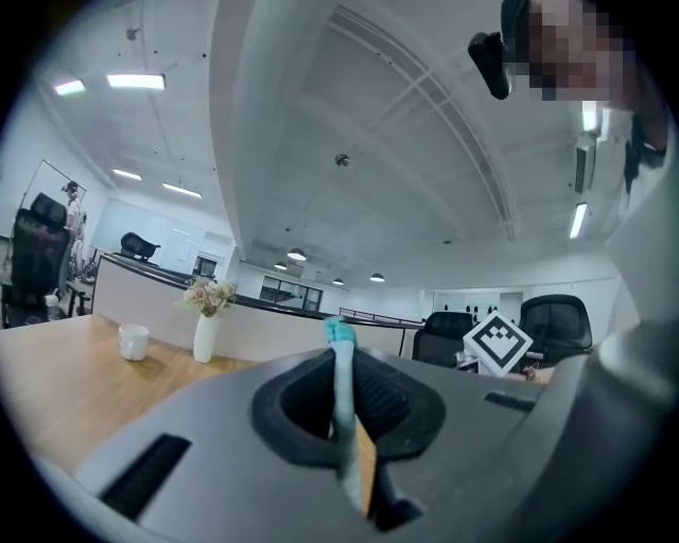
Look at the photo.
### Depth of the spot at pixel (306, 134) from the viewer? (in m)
2.10 meters

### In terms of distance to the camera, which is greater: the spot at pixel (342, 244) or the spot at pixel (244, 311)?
the spot at pixel (342, 244)

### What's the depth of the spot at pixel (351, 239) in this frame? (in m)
4.88 meters

